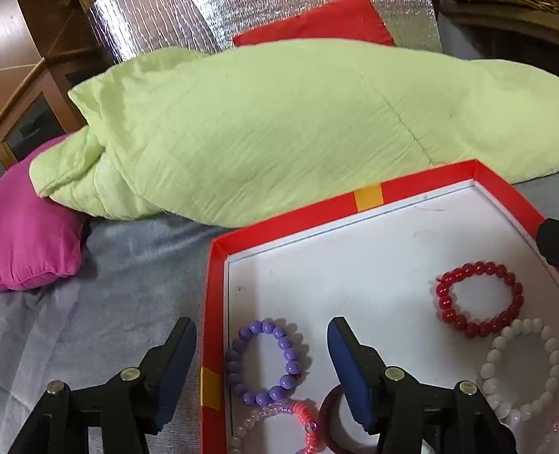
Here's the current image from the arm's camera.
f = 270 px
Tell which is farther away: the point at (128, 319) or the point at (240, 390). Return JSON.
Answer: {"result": "point at (128, 319)"}
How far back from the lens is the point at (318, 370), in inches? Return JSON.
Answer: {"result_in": 5.7}
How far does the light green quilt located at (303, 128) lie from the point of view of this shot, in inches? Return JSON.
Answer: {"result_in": 8.3}
